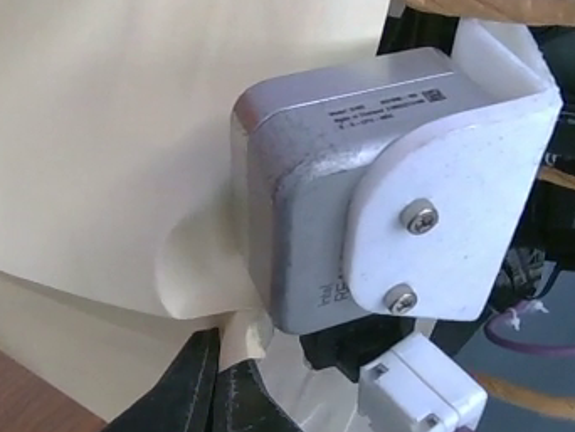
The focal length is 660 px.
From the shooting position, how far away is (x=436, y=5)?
130mm

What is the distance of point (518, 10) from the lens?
11.9cm

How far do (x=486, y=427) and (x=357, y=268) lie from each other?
1.800 feet

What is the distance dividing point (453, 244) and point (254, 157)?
1.43 inches

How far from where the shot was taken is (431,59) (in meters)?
0.117

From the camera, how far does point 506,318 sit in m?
0.595

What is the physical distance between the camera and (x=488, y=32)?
11.8 centimetres

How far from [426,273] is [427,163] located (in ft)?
0.075

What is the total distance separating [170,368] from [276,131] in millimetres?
46

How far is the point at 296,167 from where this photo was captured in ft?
0.311

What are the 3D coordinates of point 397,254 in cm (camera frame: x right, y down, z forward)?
(1.8, 0.6, 10.6)

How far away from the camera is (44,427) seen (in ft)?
1.234

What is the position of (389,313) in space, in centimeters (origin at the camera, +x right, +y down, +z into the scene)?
(1.8, 1.7, 11.5)

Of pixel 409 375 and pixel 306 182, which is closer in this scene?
pixel 306 182

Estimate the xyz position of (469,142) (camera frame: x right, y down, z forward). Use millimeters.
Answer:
(27, -11, 97)

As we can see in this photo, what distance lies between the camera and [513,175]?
0.345 ft

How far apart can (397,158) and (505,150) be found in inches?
0.72

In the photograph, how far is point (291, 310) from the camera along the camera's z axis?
109 millimetres

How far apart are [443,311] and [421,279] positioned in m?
0.012
